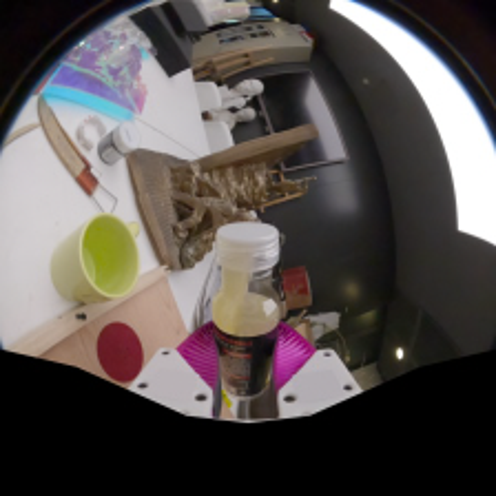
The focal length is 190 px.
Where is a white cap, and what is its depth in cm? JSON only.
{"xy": [244, 246], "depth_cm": 9.5}
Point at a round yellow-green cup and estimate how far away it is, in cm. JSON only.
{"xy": [98, 262], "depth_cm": 17.8}
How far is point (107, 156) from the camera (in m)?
0.217
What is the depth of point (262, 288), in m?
0.108
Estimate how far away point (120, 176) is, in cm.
27.1
